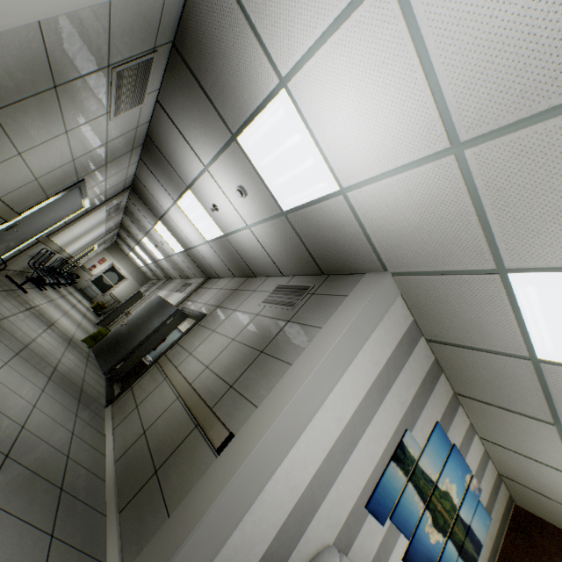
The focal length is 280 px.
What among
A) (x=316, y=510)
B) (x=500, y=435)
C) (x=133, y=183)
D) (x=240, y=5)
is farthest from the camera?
(x=133, y=183)

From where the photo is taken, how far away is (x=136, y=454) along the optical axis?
301cm

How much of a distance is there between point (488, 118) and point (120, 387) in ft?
24.1

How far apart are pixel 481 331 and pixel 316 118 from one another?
2419 millimetres

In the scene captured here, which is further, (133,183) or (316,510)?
(133,183)

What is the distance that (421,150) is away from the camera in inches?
75.0

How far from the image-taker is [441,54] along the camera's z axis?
151cm

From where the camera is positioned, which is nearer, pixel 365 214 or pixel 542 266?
pixel 542 266

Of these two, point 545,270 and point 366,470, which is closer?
point 545,270

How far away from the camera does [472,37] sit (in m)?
1.39

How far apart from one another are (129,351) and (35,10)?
594 cm

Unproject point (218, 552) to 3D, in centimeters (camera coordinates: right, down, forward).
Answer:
(-43, 187, 194)

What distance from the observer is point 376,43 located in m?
1.67

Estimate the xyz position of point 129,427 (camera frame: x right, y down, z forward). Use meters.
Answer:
(-1.94, 1.87, 3.60)

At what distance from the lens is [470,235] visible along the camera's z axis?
2084 millimetres

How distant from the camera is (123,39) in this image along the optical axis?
229cm

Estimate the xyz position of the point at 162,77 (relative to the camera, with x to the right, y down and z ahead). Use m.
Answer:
(-1.37, -2.35, 3.24)

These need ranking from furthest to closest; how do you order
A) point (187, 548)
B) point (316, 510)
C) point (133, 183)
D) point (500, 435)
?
point (133, 183)
point (500, 435)
point (316, 510)
point (187, 548)

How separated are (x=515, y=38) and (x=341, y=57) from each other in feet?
3.10

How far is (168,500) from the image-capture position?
2.22m

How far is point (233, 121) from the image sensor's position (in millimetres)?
2945

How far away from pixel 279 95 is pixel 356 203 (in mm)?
1124

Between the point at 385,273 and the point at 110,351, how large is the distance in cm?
646
